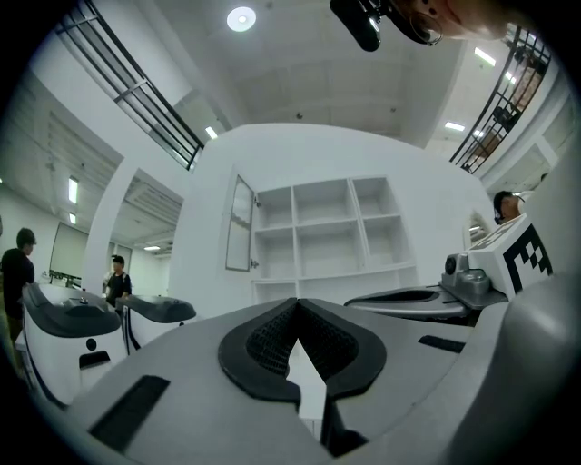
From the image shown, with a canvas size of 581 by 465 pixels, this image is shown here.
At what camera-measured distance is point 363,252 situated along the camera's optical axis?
2.355 ft

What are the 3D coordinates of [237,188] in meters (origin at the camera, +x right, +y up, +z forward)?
(-0.326, 0.254, 0.745)

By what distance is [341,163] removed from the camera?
4.117ft

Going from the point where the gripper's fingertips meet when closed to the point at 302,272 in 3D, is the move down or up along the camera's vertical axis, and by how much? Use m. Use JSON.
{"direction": "down", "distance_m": 0.238}

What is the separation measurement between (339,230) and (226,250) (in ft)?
2.39

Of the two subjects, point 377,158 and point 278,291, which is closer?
point 278,291

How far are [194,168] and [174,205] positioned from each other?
0.76m

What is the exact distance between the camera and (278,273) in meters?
1.00

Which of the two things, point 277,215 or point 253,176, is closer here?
point 277,215

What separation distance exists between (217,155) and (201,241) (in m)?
1.38

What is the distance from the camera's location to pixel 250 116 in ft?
8.80

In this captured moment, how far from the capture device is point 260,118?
2786 millimetres

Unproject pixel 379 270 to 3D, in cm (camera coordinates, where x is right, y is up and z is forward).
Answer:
(47.5, -21.0, 66.6)

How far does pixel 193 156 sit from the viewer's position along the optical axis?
1936mm

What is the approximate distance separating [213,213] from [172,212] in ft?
5.43

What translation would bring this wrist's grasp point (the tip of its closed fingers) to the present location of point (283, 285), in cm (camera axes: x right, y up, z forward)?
(-7.9, -33.8, 84.6)

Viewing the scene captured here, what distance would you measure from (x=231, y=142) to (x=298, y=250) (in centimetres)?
210.8

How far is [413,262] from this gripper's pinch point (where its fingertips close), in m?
0.88

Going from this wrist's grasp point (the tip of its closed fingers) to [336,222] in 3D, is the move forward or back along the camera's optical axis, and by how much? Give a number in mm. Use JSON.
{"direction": "forward", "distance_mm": 712}

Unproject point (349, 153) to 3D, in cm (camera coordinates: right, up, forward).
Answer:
(59.4, 84.5, 128.9)

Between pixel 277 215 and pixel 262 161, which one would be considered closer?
pixel 277 215

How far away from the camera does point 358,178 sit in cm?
86.0

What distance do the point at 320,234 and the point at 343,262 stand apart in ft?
0.84

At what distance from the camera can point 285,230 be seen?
901 mm

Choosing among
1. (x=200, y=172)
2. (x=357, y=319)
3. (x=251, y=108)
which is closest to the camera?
(x=357, y=319)

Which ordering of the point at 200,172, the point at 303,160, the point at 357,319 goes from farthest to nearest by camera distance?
the point at 200,172 > the point at 303,160 > the point at 357,319

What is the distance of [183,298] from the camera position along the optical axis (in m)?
1.12
